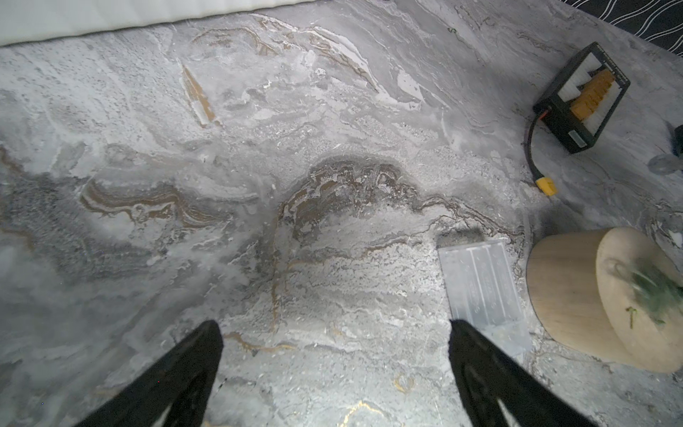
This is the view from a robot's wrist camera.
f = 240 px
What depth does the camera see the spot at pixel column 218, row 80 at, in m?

0.187 m

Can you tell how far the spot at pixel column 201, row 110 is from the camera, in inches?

7.0 in

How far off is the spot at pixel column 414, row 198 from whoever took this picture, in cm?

20.5 cm

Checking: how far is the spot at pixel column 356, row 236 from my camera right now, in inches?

7.2 in

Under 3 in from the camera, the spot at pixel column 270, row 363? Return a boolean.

false

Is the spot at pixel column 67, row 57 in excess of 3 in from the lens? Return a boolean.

true

